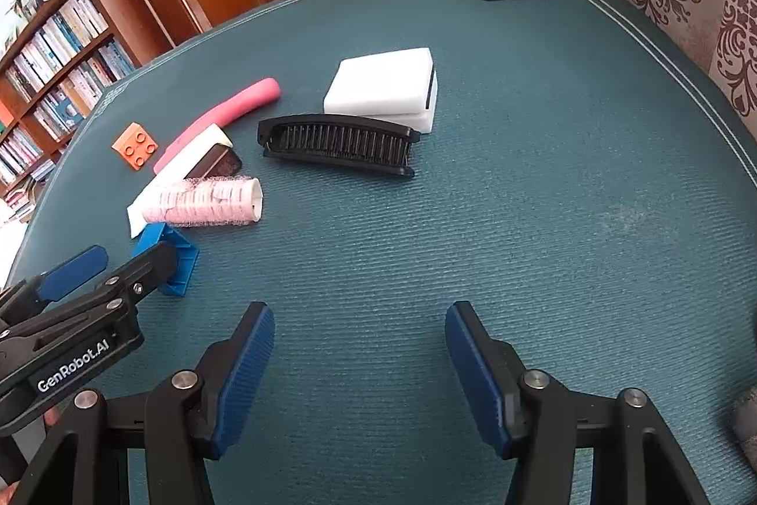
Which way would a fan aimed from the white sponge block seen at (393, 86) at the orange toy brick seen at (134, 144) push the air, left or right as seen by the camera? left
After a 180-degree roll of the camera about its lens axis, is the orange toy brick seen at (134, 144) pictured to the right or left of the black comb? right
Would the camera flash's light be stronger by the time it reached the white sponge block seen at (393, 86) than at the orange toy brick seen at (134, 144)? yes
